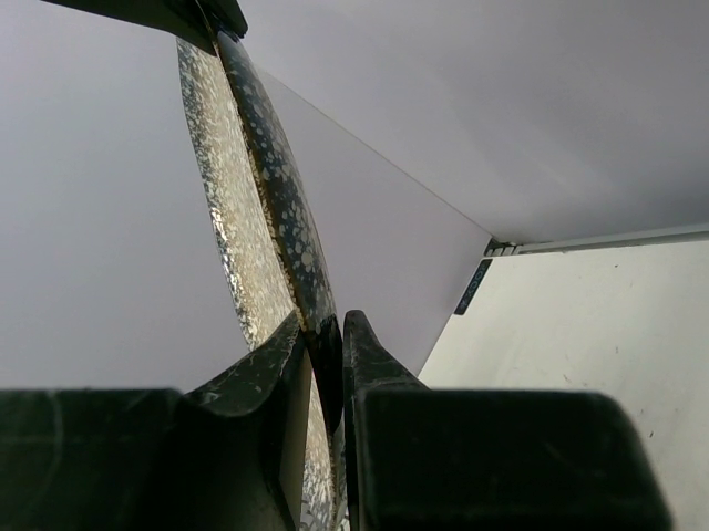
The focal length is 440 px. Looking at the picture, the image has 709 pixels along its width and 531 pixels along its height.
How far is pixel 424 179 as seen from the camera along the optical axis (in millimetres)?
722

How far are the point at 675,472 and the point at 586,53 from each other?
34.3 centimetres

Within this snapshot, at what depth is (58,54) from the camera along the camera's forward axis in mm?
605

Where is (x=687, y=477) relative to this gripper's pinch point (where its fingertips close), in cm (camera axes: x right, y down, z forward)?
(25.4, 13.5, 16.4)

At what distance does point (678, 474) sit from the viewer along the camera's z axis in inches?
12.60

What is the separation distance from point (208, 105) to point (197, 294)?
0.502 metres

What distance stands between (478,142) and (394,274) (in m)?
0.260

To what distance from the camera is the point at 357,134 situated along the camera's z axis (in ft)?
2.326

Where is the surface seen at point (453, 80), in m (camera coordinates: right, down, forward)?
(0.120, -0.212, 0.484)

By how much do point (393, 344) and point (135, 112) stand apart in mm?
535

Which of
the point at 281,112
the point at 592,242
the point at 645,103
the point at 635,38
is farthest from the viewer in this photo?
the point at 281,112

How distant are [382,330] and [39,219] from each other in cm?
53.1

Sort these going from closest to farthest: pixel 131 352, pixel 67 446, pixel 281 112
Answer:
pixel 67 446
pixel 131 352
pixel 281 112

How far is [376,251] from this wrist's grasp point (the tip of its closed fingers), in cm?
57.7

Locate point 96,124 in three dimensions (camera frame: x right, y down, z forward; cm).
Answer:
(-35.7, -20.8, 61.6)

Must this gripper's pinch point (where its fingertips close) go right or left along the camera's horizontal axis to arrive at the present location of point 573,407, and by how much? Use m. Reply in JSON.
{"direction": "right", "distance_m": 0.023}

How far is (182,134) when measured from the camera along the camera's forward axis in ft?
2.117

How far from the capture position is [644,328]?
409 mm

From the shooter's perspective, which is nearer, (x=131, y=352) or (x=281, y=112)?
(x=131, y=352)

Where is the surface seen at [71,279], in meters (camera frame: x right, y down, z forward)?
(-0.388, 0.014, 0.608)

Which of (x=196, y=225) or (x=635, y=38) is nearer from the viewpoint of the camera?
(x=635, y=38)

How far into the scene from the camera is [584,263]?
0.531 metres

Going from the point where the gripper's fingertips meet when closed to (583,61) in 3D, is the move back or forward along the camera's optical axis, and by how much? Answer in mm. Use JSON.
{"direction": "forward", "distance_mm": 226}

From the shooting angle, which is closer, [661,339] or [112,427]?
[112,427]

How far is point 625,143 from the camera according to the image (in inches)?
16.84

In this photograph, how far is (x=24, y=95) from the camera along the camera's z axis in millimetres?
594

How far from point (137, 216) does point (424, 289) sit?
0.465 m
